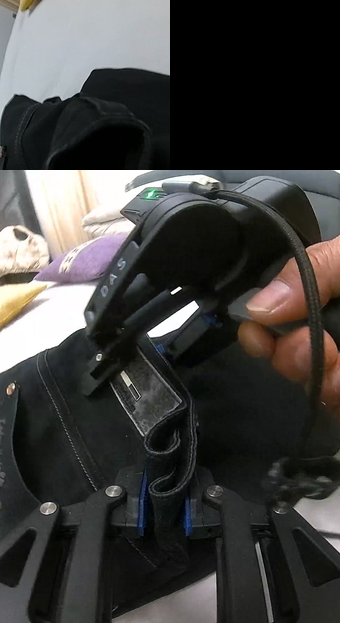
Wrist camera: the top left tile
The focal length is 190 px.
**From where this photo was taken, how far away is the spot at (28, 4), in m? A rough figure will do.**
0.54 metres

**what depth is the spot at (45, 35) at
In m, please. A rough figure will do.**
0.39 metres

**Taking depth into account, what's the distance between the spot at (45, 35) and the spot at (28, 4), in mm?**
243 millimetres

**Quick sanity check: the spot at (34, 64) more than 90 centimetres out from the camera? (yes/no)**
no

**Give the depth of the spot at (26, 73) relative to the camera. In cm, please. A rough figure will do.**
38 centimetres

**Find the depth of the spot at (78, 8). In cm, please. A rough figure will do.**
34 centimetres

